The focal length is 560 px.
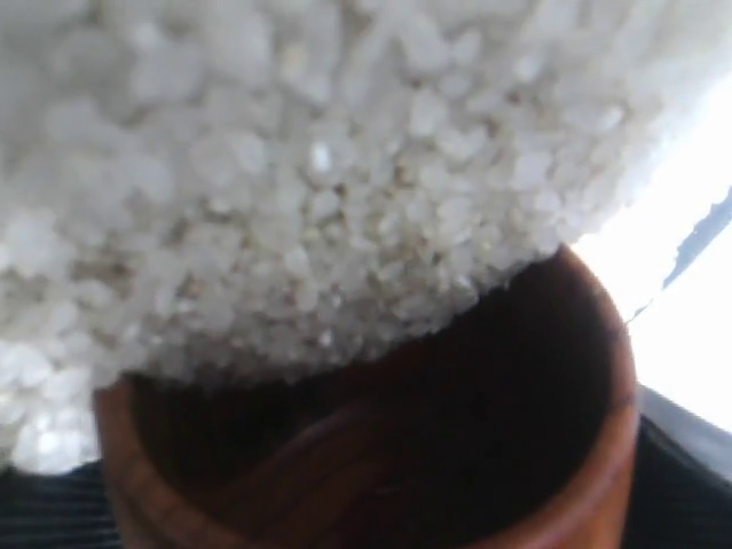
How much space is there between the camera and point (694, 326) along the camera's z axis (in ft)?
1.079

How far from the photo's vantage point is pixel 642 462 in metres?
0.081

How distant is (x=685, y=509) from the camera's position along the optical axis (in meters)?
0.076

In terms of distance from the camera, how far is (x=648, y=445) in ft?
0.259

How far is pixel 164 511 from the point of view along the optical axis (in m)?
0.063

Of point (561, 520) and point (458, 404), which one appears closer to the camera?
point (561, 520)

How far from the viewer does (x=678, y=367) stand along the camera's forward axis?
39.7 centimetres

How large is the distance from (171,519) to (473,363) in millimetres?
67

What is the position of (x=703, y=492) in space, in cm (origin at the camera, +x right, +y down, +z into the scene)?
(4.2, 2.7, 7.2)

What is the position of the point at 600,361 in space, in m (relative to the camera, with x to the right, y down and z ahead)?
(0.035, 0.013, 0.085)

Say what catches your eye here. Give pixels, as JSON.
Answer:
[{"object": "rice", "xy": [284, 171]}, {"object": "wooden cup", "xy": [377, 459]}]

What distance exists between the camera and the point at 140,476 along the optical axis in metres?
0.066

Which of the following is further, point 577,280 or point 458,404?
point 458,404

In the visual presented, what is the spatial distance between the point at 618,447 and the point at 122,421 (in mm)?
61

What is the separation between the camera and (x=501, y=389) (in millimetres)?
111

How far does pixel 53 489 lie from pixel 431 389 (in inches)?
2.65

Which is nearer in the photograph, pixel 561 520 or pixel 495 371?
pixel 561 520
